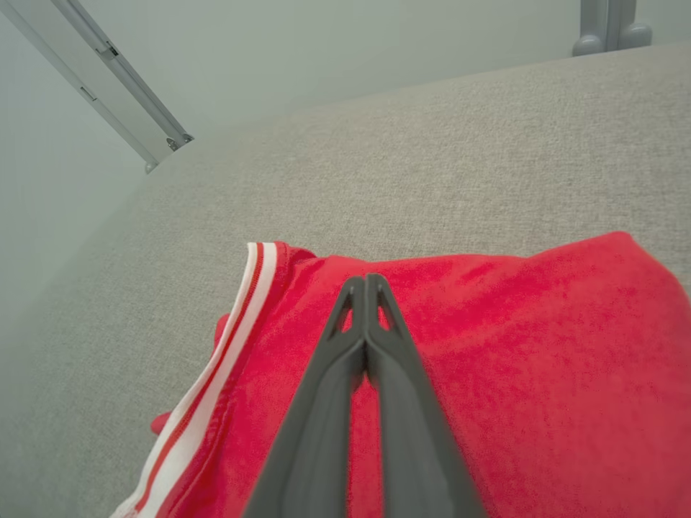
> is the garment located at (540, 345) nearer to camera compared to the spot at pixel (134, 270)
yes
